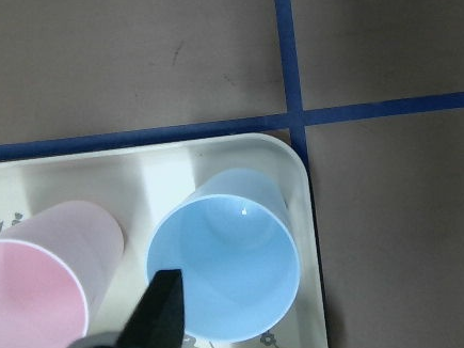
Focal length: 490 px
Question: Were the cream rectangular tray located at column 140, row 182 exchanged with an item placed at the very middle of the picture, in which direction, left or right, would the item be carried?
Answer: left

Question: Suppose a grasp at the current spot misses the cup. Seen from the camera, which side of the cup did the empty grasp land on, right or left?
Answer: right

